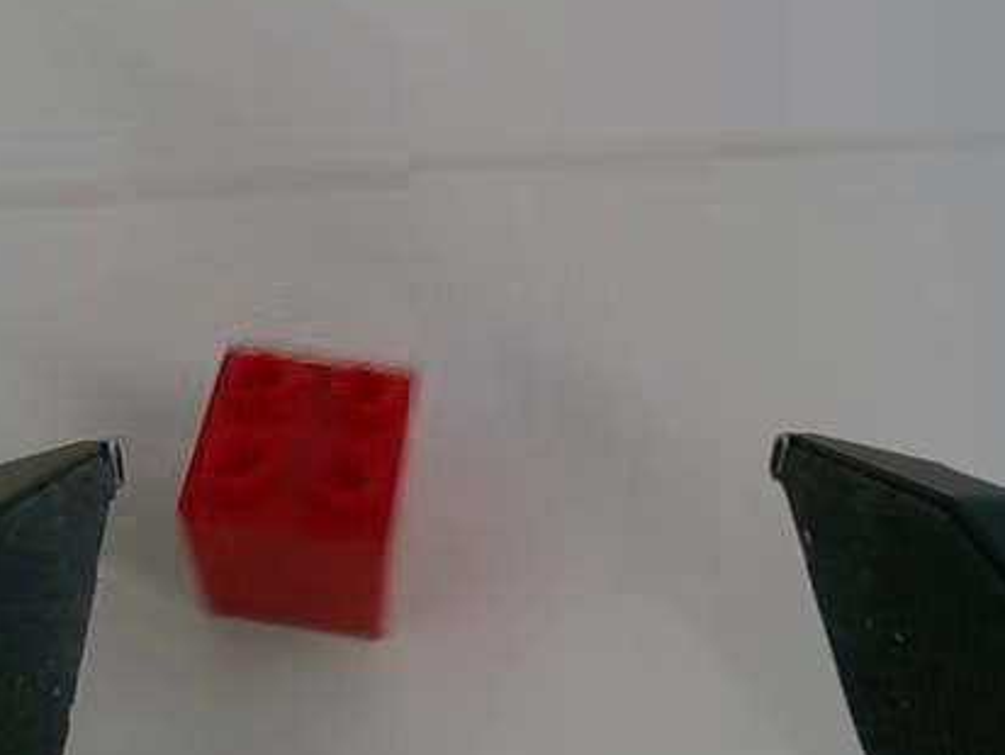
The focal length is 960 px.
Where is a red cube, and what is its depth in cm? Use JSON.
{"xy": [298, 488], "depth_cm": 13.9}
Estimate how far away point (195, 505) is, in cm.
13.8
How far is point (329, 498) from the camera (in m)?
0.137
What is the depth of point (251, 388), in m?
0.148
